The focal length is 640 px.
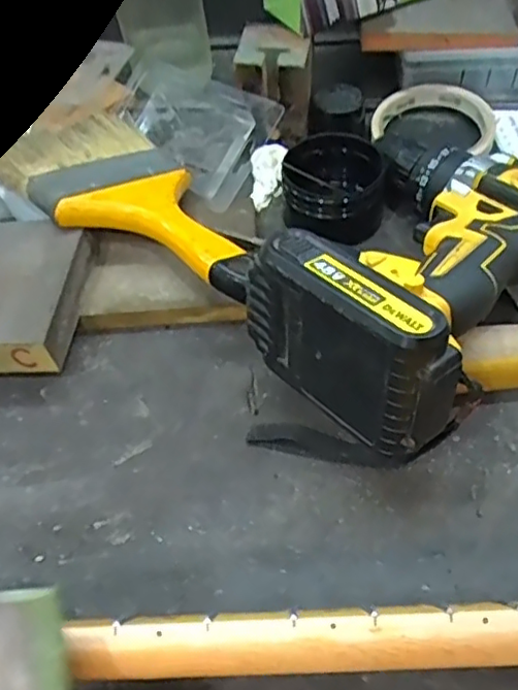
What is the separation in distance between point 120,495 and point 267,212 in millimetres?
231

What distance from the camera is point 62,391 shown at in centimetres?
37.7

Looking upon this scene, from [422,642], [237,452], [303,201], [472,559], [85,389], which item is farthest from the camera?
[303,201]

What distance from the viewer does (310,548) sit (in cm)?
30.5

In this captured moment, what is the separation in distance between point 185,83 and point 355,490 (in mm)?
343

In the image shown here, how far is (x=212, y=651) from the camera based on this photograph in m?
0.22

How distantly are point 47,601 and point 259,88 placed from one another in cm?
37.6

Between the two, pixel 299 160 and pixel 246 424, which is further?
pixel 299 160

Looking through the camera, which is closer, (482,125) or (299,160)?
(299,160)

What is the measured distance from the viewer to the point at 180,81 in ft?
1.65

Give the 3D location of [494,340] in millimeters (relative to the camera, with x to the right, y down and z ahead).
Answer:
(127, -2, 337)

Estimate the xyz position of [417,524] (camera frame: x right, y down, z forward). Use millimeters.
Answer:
(79, 90, 307)

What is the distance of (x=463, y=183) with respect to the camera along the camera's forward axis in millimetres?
385

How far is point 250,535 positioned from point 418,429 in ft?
0.33

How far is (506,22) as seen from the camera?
0.50m

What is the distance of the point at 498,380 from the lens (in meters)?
0.34

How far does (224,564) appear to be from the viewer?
303 millimetres

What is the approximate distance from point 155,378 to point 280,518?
0.382ft

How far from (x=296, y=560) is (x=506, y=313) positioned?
202 millimetres

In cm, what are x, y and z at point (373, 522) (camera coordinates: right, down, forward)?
(5.7, 8.9, 31.0)

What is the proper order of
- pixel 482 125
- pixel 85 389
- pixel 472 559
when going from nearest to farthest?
pixel 472 559 < pixel 85 389 < pixel 482 125

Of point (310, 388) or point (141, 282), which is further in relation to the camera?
point (141, 282)

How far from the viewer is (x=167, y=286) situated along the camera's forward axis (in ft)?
1.32
